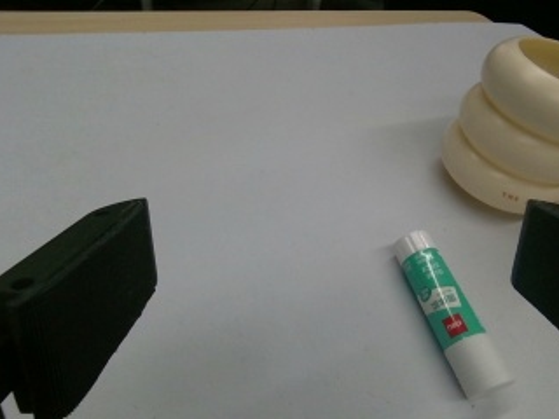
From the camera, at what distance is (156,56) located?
1.228 feet

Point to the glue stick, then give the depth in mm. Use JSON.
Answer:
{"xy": [449, 315], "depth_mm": 202}

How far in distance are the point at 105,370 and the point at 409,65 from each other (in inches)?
16.78

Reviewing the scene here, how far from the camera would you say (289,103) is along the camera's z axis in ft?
1.16

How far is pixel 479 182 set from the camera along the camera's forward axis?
26.3 cm

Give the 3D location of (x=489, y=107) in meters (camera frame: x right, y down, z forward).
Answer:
(0.145, -0.071, 0.250)

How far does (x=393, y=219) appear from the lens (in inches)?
10.80

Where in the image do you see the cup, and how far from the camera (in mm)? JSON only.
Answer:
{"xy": [538, 131], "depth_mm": 225}

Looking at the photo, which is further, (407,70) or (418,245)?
(407,70)

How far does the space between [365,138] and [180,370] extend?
238 millimetres

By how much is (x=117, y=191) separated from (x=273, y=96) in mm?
169

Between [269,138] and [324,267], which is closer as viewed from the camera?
[324,267]

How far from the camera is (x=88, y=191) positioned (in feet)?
0.84

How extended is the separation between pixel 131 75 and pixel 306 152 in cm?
17.4

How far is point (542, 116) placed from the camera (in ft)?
0.72

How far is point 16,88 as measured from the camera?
1.034ft

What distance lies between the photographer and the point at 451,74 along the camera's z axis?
439 mm

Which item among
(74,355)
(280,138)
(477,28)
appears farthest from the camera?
(477,28)

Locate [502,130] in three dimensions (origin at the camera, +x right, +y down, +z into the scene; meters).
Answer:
(0.148, -0.053, 0.241)
